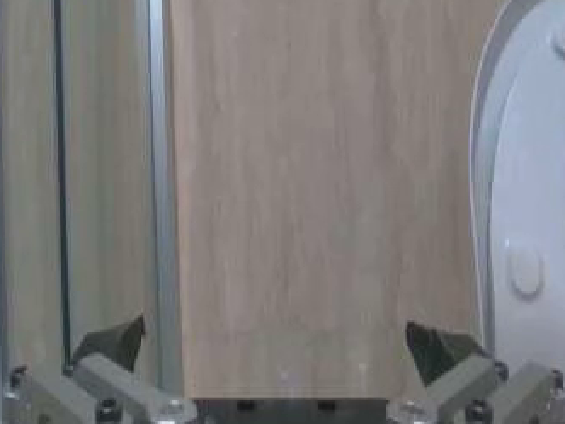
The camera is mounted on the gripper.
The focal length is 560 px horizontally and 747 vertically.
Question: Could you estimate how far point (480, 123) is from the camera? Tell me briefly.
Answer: Looks like 616 mm.

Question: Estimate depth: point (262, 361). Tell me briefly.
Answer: 909 mm from the camera.

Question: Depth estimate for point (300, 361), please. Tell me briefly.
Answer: Depth: 911 mm.

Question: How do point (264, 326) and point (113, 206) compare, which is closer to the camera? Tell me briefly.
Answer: Going with point (113, 206).

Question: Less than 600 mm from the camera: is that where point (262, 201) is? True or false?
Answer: false

